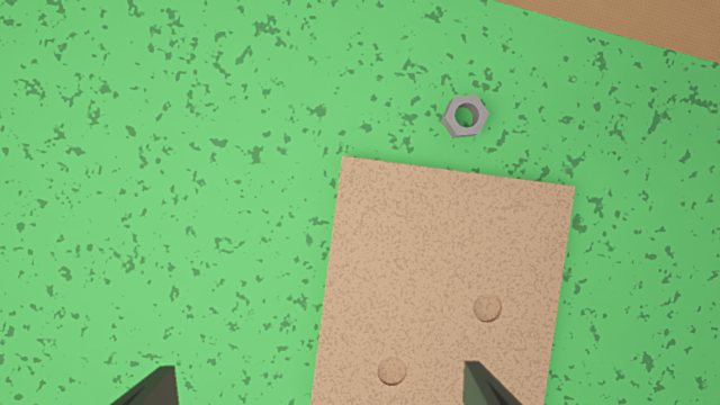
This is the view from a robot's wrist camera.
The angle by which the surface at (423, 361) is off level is 0°.
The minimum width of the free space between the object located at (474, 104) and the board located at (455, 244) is 29 millimetres.
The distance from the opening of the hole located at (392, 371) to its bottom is 5 millimetres.
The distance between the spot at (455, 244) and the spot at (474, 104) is 118 millimetres.
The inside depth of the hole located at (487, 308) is 5 millimetres.
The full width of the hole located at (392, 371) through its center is 25 millimetres.
